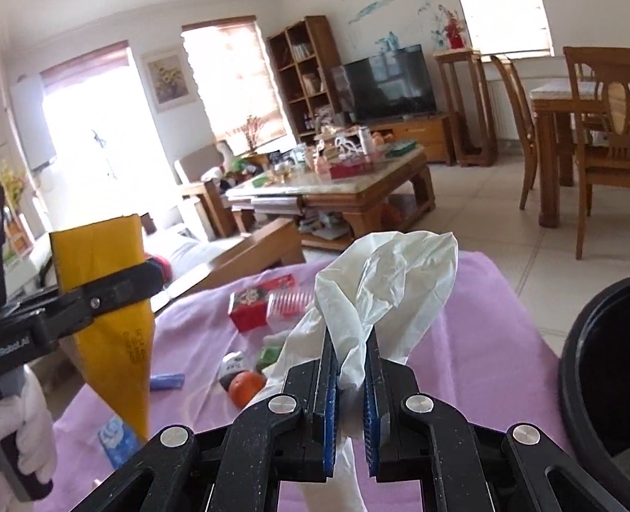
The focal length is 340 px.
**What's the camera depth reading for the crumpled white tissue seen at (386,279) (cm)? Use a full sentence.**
Seen from the camera, the crumpled white tissue seen at (386,279) lies at a depth of 12 cm.

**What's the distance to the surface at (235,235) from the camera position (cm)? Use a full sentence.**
The image puts the surface at (235,235) at a depth of 293 cm.

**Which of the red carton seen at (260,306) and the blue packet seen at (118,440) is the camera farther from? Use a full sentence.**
Checking the red carton seen at (260,306) against the blue packet seen at (118,440), the farther from the camera turns out to be the red carton.

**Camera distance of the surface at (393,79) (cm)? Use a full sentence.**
Looking through the camera, the surface at (393,79) is about 309 cm away.

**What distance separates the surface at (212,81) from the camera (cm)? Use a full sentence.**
Looking through the camera, the surface at (212,81) is about 341 cm away.

